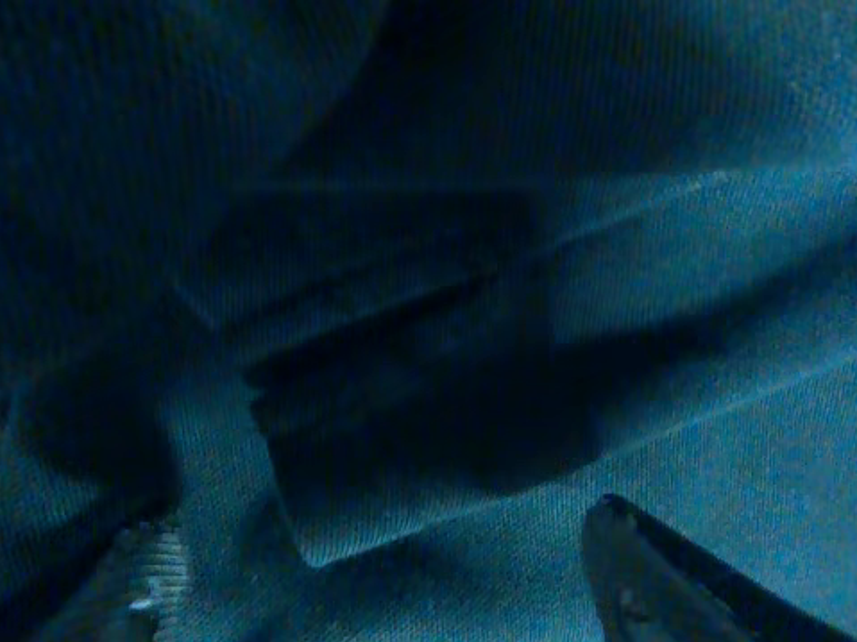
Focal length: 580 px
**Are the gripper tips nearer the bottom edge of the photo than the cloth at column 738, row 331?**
Yes.

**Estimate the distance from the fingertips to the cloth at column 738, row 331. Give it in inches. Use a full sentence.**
Measured from the fingertips, the cloth at column 738, row 331 is 2.8 inches away.

